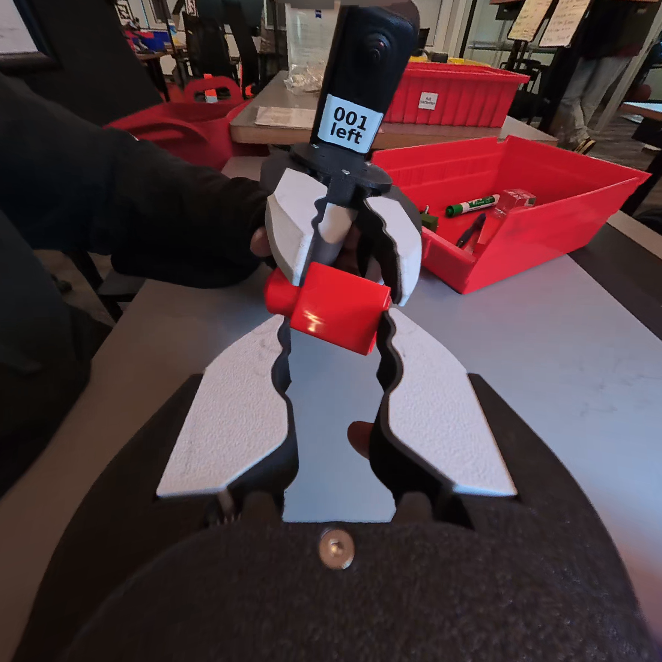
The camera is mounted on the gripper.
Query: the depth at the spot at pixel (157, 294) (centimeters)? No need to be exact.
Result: 34 cm.
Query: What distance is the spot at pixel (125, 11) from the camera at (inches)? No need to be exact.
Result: 165 in.
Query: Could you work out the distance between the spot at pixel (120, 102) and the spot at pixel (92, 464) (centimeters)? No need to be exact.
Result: 102 cm.
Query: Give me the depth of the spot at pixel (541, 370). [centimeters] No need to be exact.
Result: 28 cm.
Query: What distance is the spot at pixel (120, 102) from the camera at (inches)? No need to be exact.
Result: 33 in.
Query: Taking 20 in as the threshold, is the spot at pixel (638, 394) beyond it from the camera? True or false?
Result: False.
